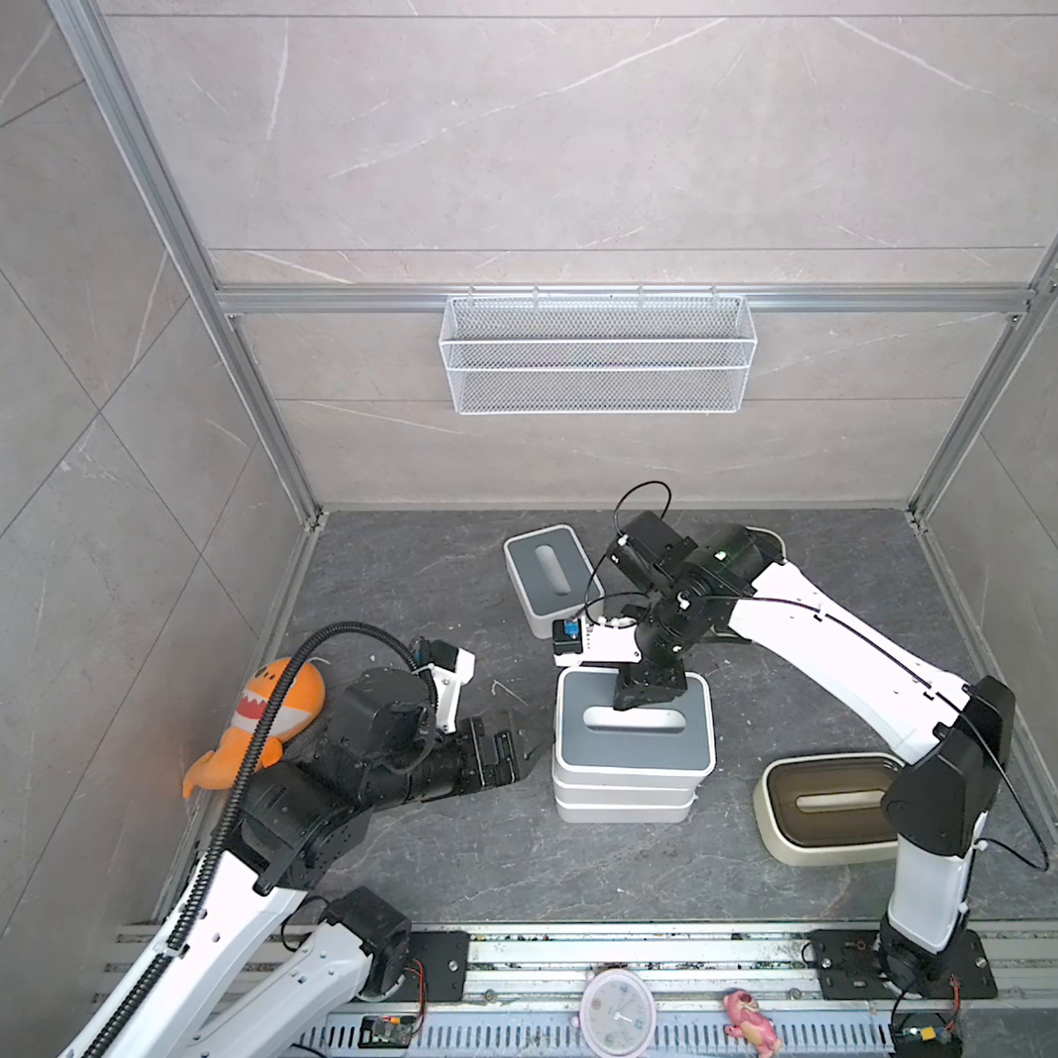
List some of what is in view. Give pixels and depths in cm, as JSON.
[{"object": "bamboo lid tissue box", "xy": [569, 790], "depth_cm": 80.1}]
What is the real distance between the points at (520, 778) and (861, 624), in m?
0.32
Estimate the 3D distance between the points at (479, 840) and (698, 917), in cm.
29.3
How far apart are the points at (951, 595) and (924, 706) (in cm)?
81.0
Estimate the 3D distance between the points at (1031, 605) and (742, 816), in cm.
56.8
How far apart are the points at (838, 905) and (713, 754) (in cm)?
28.0
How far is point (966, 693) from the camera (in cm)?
48.0
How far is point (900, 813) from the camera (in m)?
0.51
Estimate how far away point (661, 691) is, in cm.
67.3
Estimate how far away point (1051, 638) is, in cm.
96.7
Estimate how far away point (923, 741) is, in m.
0.47
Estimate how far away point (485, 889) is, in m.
0.81
